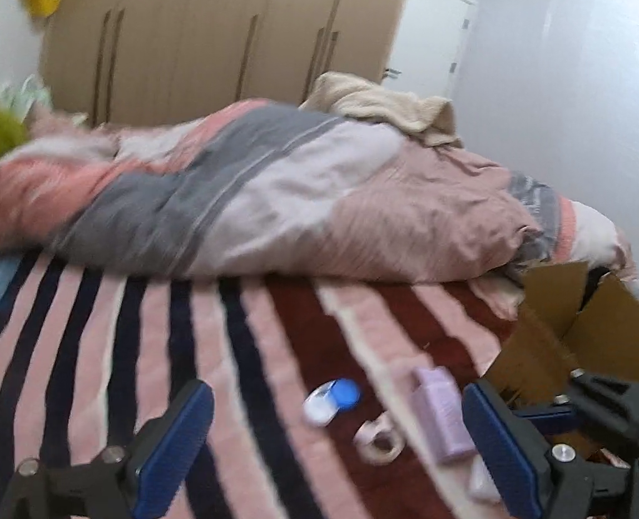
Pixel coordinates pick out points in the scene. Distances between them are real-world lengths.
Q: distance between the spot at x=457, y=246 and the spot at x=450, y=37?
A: About 293.7 cm.
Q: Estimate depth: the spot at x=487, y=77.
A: It's roughly 232.7 cm from the lens.
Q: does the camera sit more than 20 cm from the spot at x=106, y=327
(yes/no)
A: Yes
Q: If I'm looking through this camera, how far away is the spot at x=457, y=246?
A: Depth: 52.3 cm.
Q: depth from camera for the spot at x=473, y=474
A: The spot at x=473, y=474 sits about 25.4 cm away.
